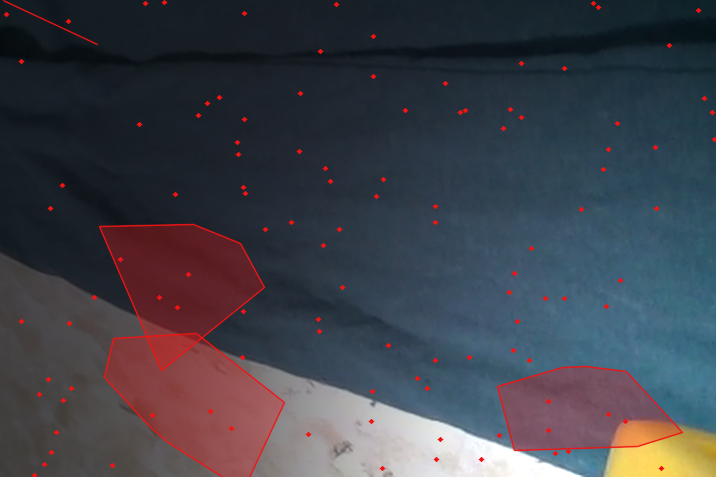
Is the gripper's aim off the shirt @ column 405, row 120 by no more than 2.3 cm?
No
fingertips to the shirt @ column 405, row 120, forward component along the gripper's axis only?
13.5 cm
